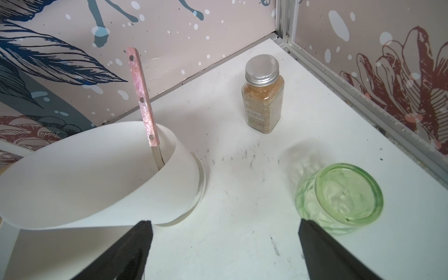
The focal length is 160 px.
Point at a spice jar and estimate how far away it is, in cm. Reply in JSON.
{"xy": [262, 90], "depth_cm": 21.2}
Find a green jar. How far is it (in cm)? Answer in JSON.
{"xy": [339, 194], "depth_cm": 15.7}
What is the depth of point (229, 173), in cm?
26.8
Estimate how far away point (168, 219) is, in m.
0.206
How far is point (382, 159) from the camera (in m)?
0.224
